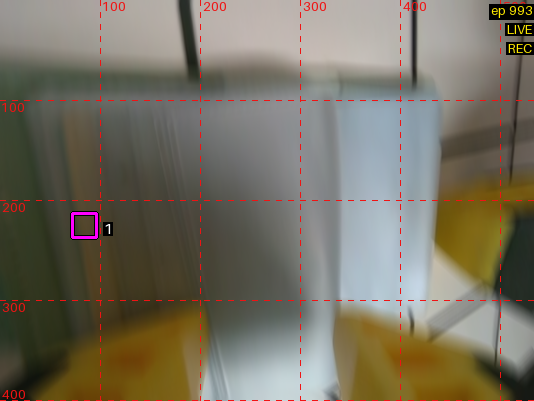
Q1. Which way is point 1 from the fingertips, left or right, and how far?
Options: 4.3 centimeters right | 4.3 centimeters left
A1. 4.3 centimeters left

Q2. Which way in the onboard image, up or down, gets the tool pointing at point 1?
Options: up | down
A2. up

